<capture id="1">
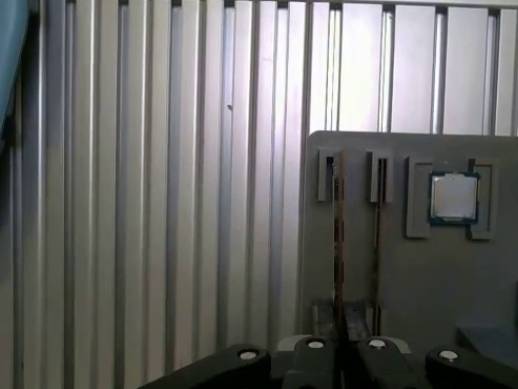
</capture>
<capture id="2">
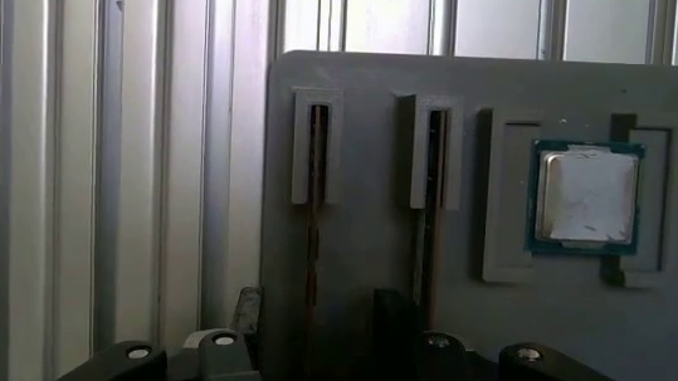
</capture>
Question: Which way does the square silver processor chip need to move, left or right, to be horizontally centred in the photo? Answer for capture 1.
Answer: left

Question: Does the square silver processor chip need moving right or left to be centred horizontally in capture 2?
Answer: left

